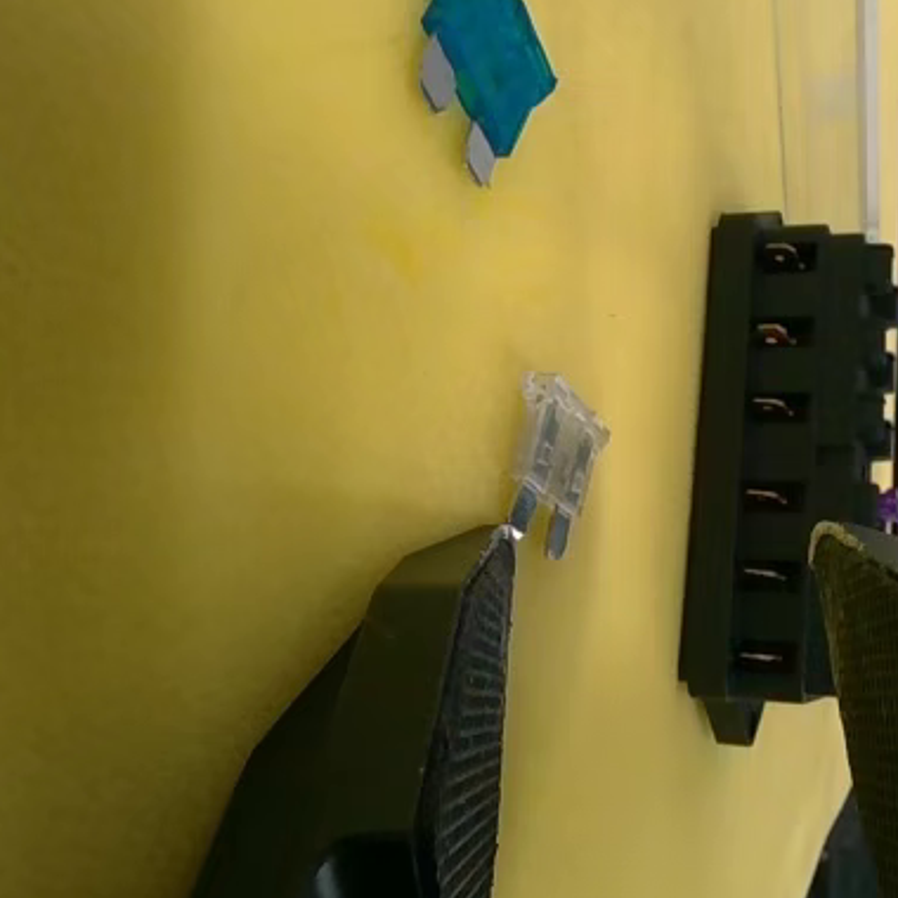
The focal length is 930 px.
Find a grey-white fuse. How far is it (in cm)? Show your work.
Location: (554, 457)
Edge pixels: (550, 556), (568, 384)
Size in the image = sqrt((568 - 550)^2 + (556 - 384)^2) = 173 px
Physical size ≈ 2.2 cm
Depth = focal length * physical size / size in the image = 930 * 2.2 / 173 = 11.8 cm
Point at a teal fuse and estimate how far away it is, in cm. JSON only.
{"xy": [483, 34], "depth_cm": 9.6}
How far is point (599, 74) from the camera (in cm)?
13.3
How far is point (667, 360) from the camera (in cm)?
16.4
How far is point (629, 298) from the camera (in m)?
0.146
